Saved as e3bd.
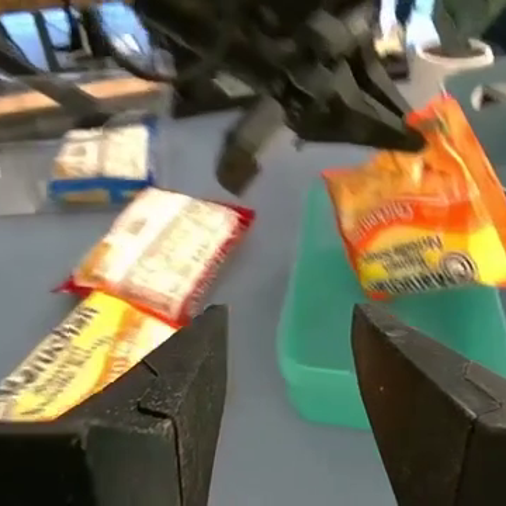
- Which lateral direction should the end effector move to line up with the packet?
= right
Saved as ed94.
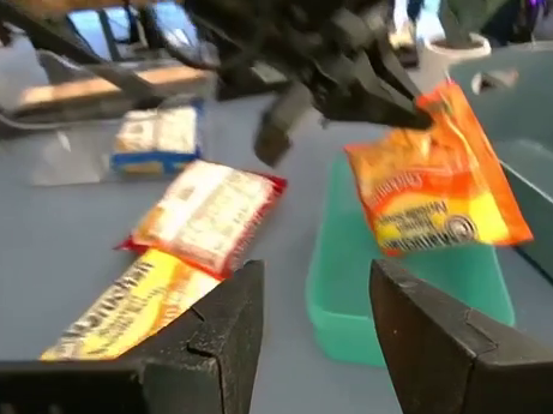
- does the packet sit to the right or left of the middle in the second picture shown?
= right
